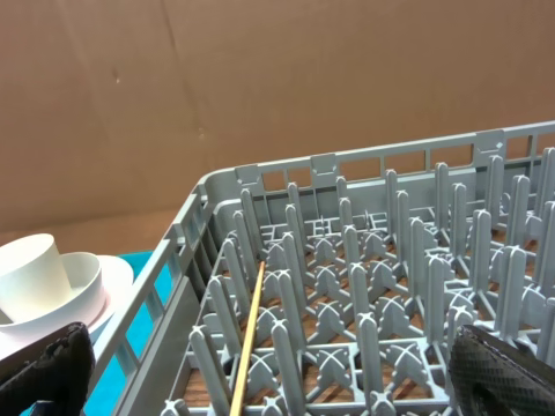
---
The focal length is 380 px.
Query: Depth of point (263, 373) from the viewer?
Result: Approximately 27.9 cm.
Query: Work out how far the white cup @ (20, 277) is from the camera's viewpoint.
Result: Approximately 35.1 cm.
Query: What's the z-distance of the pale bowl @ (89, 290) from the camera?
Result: Approximately 37.8 cm.
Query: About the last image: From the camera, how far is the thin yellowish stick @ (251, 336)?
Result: Approximately 30.7 cm.
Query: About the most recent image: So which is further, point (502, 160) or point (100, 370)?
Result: Point (502, 160).
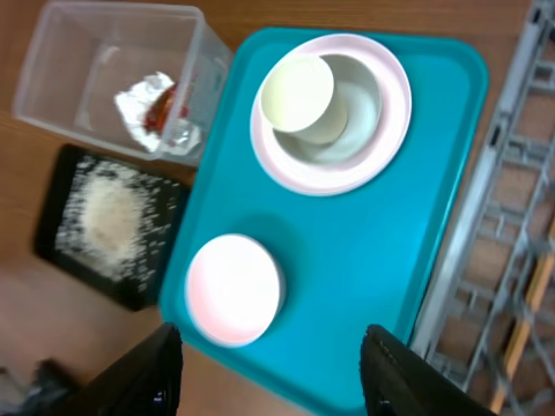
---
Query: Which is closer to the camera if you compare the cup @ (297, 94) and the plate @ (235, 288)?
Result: The cup.
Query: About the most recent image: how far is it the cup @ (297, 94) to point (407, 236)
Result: Approximately 18.2 cm.
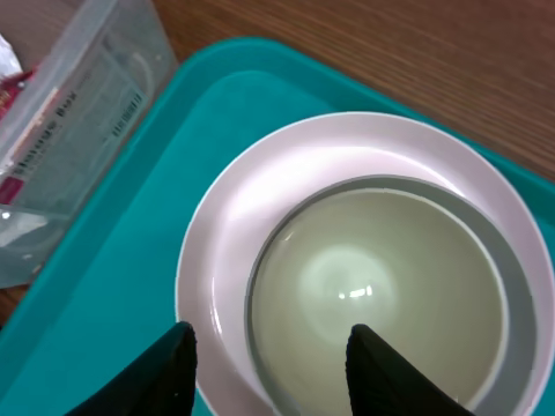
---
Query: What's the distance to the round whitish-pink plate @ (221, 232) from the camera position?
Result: Approximately 21.1 cm.
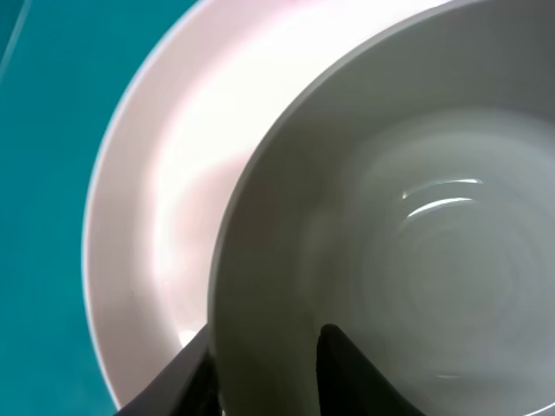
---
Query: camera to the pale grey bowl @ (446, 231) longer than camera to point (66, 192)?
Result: No.
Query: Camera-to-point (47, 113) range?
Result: Approximately 14.1 cm.
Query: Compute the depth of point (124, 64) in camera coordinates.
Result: Approximately 13.5 cm.
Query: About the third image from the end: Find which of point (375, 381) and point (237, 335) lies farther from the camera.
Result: Point (237, 335).
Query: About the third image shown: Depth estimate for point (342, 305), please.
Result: Approximately 20.5 cm.
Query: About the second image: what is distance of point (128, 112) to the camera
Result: Approximately 52.0 cm.
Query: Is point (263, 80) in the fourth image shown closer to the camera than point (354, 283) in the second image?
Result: Yes.
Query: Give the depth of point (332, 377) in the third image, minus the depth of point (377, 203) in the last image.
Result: 6.5 cm.
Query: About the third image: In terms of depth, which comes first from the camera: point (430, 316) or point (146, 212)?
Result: Point (430, 316).
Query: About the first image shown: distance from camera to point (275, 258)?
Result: Approximately 42.2 cm.
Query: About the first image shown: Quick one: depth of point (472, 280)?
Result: Approximately 33.9 cm.
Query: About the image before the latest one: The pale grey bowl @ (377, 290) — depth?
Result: Approximately 20.6 cm.
